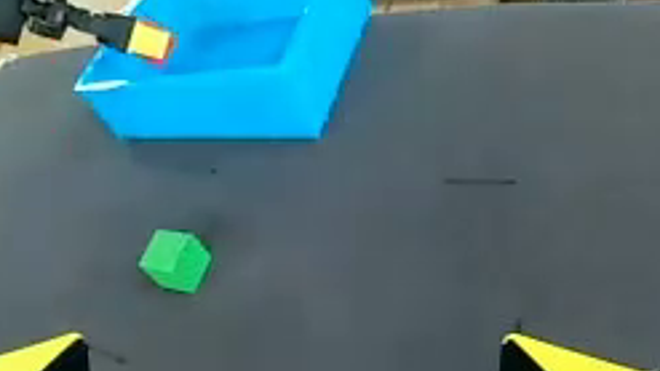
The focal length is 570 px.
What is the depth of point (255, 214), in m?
0.389
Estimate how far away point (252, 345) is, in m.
0.317
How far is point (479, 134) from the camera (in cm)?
36.2
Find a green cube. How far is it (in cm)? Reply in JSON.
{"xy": [175, 260], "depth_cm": 34.7}
